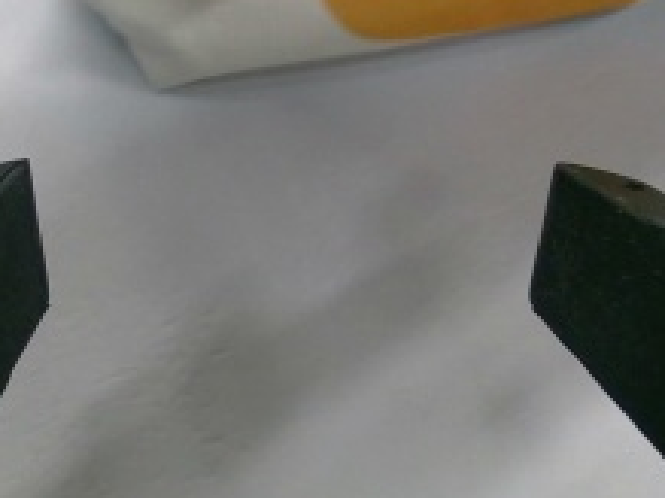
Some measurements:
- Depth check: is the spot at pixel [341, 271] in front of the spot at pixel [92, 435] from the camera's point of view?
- no
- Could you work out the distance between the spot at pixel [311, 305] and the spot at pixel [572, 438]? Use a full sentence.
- The actual distance between the spot at pixel [311, 305] and the spot at pixel [572, 438] is close to 0.058 m.
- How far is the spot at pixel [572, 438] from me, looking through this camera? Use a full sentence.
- Looking through the camera, the spot at pixel [572, 438] is about 0.139 m away.
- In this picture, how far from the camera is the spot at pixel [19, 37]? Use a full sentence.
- The distance from the camera to the spot at pixel [19, 37] is 0.174 m.
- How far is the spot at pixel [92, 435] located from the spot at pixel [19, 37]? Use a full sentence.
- The distance of the spot at pixel [92, 435] from the spot at pixel [19, 37] is about 0.116 m.
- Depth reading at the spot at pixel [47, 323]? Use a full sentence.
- From the viewpoint of this photo, the spot at pixel [47, 323] is 0.135 m away.
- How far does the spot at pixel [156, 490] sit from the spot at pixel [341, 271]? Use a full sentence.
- The distance from the spot at pixel [341, 271] to the spot at pixel [156, 490] is 0.060 m.
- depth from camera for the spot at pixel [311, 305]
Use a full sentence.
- The distance between the lens and the spot at pixel [311, 305] is 0.145 m.
